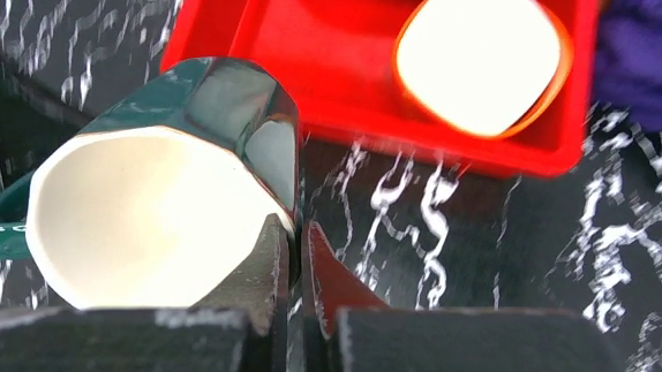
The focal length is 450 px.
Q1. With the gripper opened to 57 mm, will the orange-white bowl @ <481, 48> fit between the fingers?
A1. No

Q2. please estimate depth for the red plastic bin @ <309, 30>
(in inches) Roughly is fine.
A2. 16 in

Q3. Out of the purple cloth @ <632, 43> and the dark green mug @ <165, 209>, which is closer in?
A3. The dark green mug

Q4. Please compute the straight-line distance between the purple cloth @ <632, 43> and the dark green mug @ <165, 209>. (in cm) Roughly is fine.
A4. 36 cm

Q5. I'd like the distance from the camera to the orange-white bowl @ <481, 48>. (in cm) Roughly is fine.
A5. 31 cm

